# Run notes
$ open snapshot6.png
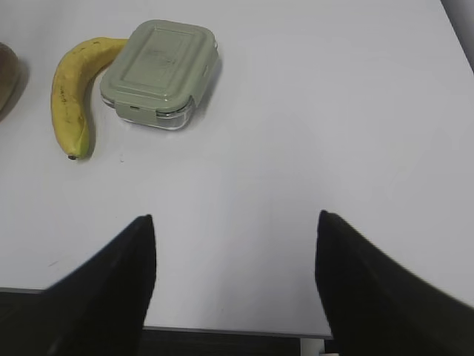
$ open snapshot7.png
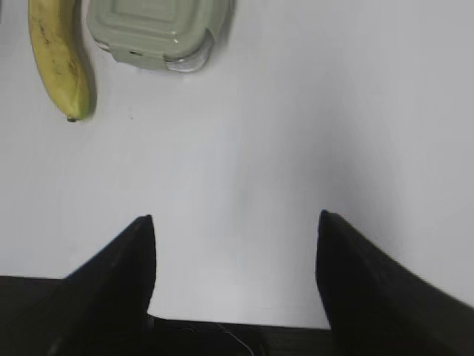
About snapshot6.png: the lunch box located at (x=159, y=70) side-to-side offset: 3.1 inches to the left
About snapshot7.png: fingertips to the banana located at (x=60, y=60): 5.8 inches to the left, then 1.0 inches up, then 9.0 inches forward
